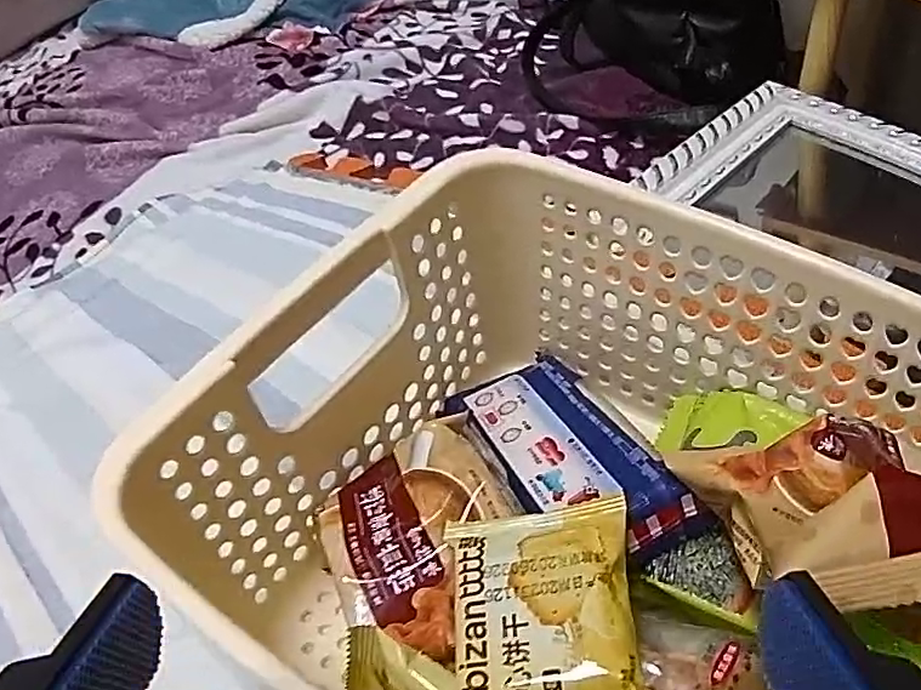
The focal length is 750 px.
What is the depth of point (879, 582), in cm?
13.5
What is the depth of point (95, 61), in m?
0.88
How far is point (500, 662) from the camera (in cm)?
18.0
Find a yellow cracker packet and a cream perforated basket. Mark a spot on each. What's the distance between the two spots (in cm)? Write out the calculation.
Yellow cracker packet: at (545, 631), depth ≈ 18.2 cm
Cream perforated basket: at (511, 254), depth ≈ 29.1 cm
Difference across the image ≈ 11.3 cm
Depth difference = 29.1 − 18.2 = 10.9 cm
Total distance = √(difference across the image² + depth difference²) = √(11.3² + 10.9²) = 15.7 cm
